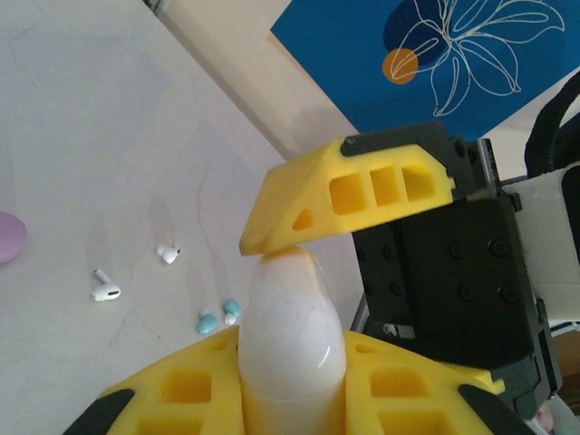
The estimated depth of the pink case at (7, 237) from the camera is 276 millimeters.
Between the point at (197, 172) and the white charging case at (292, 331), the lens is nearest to the white charging case at (292, 331).
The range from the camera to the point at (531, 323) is 116 millimeters.
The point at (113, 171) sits 410 millimeters from the camera.
